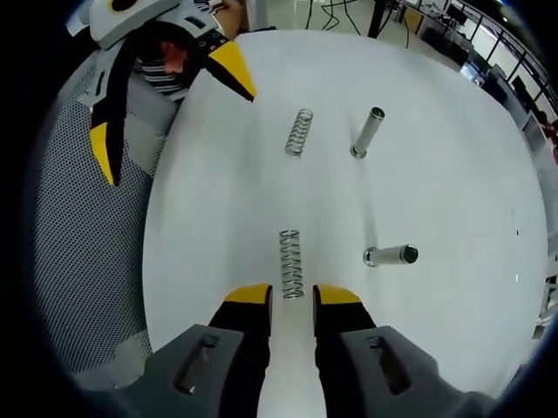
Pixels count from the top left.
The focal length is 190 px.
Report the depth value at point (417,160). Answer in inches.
around 6.3 inches
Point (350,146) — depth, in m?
around 0.167 metres
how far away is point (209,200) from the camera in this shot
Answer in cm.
around 15.5 centimetres
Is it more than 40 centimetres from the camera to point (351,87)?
no
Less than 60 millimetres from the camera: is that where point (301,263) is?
no
